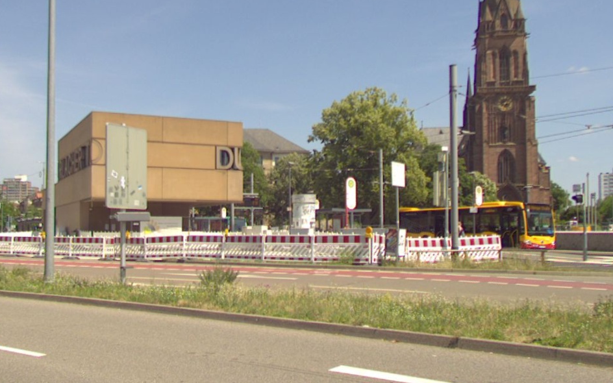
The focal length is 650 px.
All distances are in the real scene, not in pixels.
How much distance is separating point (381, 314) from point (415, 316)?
0.43 meters

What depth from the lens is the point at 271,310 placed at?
9796 mm

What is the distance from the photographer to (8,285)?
13.9 metres

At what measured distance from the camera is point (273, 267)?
76.5ft

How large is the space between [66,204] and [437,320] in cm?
3713

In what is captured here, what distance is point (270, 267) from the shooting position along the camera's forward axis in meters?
23.5

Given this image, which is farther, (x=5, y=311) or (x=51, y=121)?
(x=51, y=121)

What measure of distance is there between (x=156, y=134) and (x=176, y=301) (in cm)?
2690

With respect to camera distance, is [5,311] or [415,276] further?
[415,276]

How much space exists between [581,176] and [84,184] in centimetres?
2537

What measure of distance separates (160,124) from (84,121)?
4.42 metres

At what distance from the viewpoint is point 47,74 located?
45.0ft

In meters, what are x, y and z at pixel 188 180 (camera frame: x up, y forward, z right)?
(0.61, 36.97, -6.85)

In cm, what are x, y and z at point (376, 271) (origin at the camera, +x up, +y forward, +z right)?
(-246, 2112, 217)

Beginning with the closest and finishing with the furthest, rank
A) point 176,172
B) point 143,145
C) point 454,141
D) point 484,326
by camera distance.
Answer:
point 484,326, point 143,145, point 454,141, point 176,172

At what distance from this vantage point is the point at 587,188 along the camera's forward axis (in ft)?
104

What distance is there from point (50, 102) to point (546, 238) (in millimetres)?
33230

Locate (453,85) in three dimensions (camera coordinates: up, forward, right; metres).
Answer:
(3.73, 24.50, 5.21)

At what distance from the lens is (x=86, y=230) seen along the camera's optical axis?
37210mm

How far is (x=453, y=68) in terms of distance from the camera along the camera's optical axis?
24.6 m

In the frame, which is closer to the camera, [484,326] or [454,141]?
[484,326]

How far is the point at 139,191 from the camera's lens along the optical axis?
508 inches

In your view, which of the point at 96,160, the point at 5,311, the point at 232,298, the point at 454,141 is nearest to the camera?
the point at 5,311
